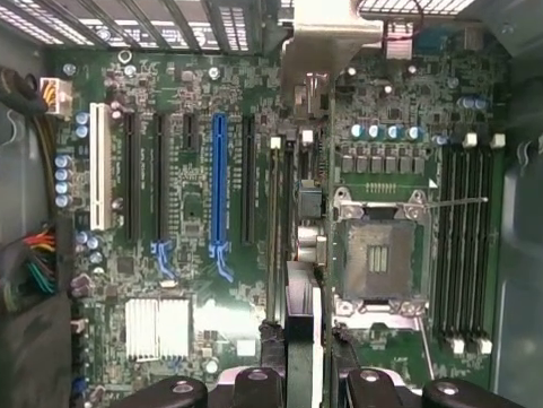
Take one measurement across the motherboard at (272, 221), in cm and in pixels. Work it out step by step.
True size ~ 30.3 cm
Edges: (76, 231), (497, 210)
Size in pixels = sqrt((497 - 76)**2 + (231 - 210)**2) = 422 px
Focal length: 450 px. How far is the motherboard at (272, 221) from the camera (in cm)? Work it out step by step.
Depth = focal length * true size / size in pixels = 450 * 30.3 / 422 = 32.3 cm
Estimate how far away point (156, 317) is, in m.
0.317
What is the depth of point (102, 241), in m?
0.314
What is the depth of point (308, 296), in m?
0.136
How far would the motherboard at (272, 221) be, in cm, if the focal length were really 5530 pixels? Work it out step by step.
Depth = focal length * true size / size in pixels = 5530 * 30.3 / 422 = 397.1 cm
